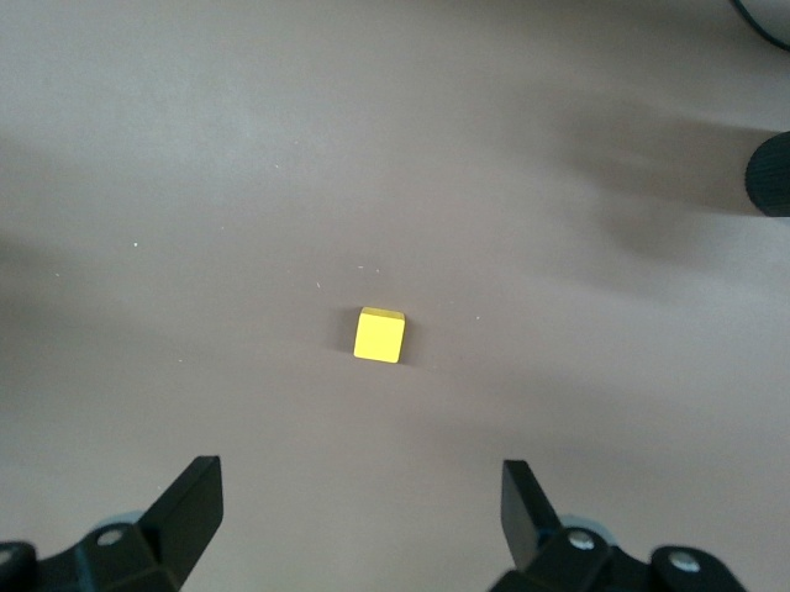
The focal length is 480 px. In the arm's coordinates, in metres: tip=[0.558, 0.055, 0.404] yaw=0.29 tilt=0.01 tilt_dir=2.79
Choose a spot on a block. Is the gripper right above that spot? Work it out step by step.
Block: pixel (379, 336)
Going straight down, the gripper lands at: (388, 315)
Gap right in the picture: about -0.010 m
Gap up in the picture: about -0.020 m
Picture right, in the arm's axes = (cos(yaw), sin(yaw)) = (cos(0.29), sin(0.29)) = (0.958, 0.286)
Picture up, in the arm's axes = (-sin(yaw), cos(yaw)) = (-0.286, 0.958)
Move = gap right * picture right + gap up * picture up = -0.010 * (0.958, 0.286) + (-0.020) * (-0.286, 0.958) = (-0.004, -0.022) m
Goal = tip + move = (0.558, 0.055) + (-0.004, -0.022) = (0.554, 0.033) m
Length of the move = sqrt((-0.004)^2 + (-0.022)^2) = 0.022 m
Lined up (within 0.02 m)? 0.022 >= 0.02, so no
